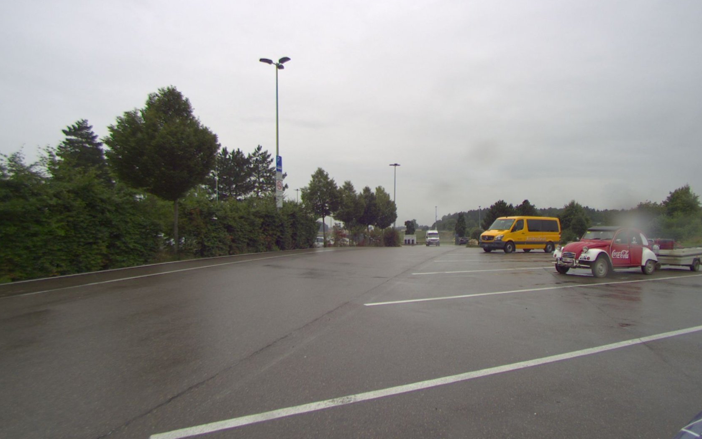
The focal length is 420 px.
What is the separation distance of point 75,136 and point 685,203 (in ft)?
303

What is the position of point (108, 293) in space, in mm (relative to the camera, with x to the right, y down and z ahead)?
(-4746, 1388, 8242)

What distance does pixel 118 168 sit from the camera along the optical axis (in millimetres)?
15037

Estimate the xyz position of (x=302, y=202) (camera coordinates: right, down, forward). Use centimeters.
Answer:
(-294, -98, 2517)

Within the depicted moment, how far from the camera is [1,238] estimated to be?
9858 millimetres

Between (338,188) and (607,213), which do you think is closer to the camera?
(338,188)

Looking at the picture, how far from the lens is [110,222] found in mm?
12566

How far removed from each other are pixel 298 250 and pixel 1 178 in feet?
43.1

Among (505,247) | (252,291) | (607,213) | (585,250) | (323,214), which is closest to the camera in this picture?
(252,291)

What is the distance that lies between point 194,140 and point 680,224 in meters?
74.5

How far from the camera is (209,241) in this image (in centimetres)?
1677

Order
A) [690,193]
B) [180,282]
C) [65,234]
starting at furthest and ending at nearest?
[690,193] > [65,234] > [180,282]

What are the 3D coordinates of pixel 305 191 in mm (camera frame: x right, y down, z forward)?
(-3125, -1870, 28734)

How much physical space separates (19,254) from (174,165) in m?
5.84

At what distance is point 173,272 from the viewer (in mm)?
11513

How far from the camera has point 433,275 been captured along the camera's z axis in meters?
11.6

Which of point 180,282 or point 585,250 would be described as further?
point 585,250

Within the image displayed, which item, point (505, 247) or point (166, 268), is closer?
point (166, 268)

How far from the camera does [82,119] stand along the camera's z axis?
159 feet

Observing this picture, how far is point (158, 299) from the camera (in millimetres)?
7716

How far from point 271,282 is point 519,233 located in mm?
19784

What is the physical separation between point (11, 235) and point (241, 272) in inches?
209

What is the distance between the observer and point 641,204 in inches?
2982
